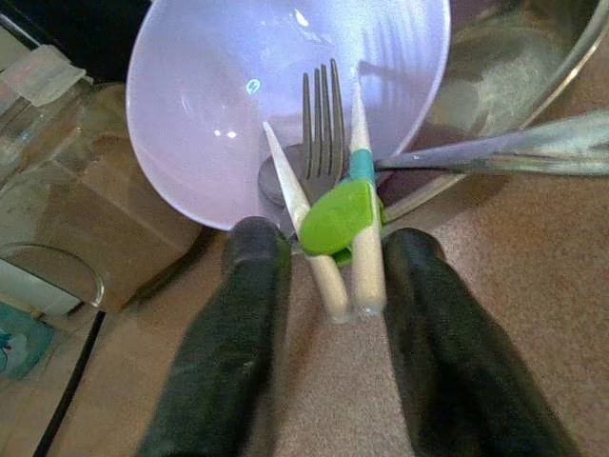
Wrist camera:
Range to the lilac bowl at (239, 104)?
A: 287 millimetres
B: 201 millimetres
C: 410 millimetres
B
Guess how far the surface at (38, 156) is from the lens.
A: 80 millimetres
B: 209 millimetres
C: 130 millimetres
B
camera to the fork at (323, 124) distance pls
A: 79 millimetres
B: 19 millimetres
C: 160 millimetres
D: 39 millimetres
C
what is distance of the surface at (103, 241) to the camera
A: 239 millimetres
B: 351 millimetres
C: 163 millimetres
A
Is the surface at (476, 342) in front of the surface at (176, 142), as seen from the camera?
A: Yes
B: No
A
